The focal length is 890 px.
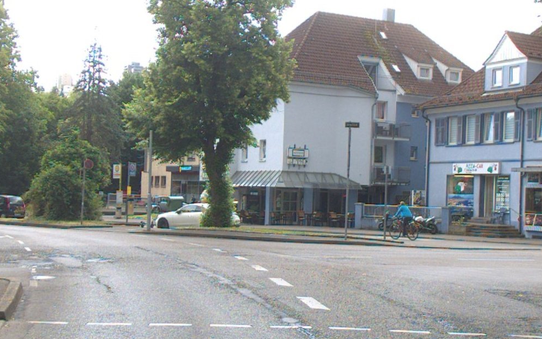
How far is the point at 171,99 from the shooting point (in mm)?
35331

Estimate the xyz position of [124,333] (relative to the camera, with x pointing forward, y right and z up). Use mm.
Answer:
(9497, -1569, -1677)

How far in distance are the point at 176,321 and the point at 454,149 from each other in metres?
44.1

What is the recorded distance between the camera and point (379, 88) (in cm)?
6283

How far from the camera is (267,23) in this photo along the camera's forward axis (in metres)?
35.2

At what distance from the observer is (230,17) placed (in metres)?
34.2

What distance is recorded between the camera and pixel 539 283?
18.6m

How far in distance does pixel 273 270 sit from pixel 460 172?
35.5 metres

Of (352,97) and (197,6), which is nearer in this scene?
(197,6)

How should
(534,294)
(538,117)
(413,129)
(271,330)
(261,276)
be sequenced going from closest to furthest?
(271,330) < (534,294) < (261,276) < (538,117) < (413,129)

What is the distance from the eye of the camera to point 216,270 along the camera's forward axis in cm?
1791

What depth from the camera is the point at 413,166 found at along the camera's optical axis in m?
61.4

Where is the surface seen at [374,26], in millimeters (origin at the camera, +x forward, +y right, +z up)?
(65717, 7653, 10106)

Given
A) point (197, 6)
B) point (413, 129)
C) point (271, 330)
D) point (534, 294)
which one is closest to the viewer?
point (271, 330)

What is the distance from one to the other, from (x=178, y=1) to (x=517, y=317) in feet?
87.5

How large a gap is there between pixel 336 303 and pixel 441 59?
177 feet

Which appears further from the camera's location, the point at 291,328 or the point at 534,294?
the point at 534,294

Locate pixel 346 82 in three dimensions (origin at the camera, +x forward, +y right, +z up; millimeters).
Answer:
(58336, 4982, 5411)

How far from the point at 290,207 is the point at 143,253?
128ft

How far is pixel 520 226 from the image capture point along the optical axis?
47552 mm

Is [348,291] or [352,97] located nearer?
[348,291]

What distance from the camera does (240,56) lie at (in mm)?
37086

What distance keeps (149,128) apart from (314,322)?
28.8 meters
